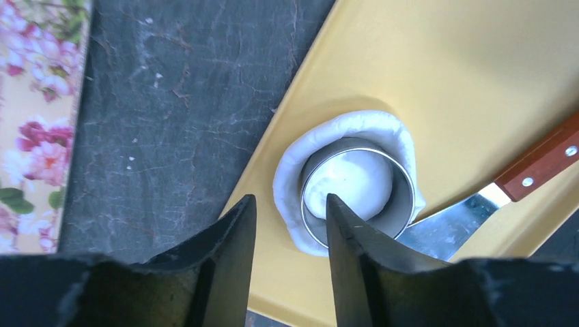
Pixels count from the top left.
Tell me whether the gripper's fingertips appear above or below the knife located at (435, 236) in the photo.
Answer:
above
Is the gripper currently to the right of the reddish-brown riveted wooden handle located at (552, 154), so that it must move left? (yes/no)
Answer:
no
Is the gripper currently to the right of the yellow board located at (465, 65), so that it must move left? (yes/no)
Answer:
no
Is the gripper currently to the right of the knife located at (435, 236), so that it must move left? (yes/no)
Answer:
no
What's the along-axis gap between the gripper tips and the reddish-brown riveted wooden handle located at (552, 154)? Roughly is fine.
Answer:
about 4cm
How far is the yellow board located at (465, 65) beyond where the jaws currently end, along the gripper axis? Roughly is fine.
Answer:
about 9cm
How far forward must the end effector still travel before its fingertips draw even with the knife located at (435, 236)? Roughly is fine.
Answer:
about 2cm
